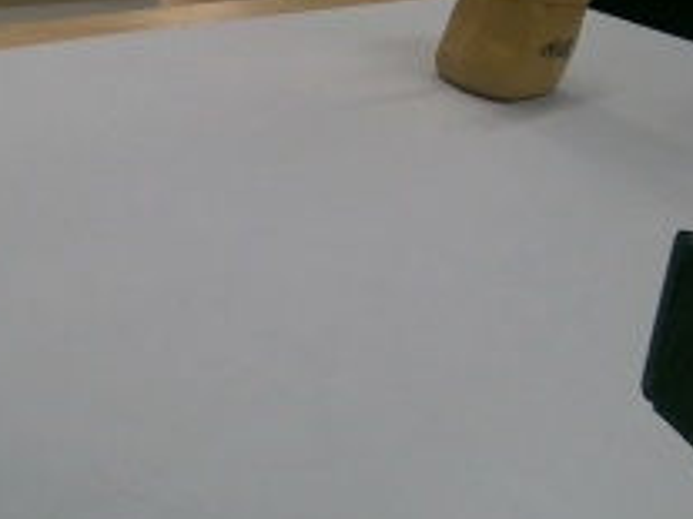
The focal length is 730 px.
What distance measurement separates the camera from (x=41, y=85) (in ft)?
1.179

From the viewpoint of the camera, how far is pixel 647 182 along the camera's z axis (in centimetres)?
39.6

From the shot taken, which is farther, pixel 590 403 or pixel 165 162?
pixel 165 162

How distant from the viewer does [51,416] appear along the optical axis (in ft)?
0.612

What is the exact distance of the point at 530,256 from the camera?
31.1cm

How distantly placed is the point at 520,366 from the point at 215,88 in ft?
0.773

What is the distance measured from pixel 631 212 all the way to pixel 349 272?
15.7 cm

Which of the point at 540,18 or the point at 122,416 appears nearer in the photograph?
the point at 122,416

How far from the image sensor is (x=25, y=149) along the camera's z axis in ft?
0.988

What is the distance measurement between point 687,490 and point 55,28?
1.528ft

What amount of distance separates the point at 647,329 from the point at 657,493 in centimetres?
8.1

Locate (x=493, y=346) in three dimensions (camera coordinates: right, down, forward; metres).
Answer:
(0.047, 0.029, 0.256)

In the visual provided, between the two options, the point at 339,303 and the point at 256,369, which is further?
the point at 339,303

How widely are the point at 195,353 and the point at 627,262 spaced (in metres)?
0.190

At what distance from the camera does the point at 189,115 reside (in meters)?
0.362

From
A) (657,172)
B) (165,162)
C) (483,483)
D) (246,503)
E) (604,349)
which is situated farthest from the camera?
(657,172)

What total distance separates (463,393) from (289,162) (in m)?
0.151

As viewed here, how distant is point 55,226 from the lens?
0.259 meters

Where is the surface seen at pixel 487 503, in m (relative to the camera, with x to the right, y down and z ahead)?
(0.035, 0.063, 0.199)

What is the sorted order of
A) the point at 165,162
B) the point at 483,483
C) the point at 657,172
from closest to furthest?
the point at 483,483 → the point at 165,162 → the point at 657,172

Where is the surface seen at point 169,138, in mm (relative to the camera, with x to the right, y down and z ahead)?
(-84, -57, 336)

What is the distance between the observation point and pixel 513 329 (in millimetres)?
266

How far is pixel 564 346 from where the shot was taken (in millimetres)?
264
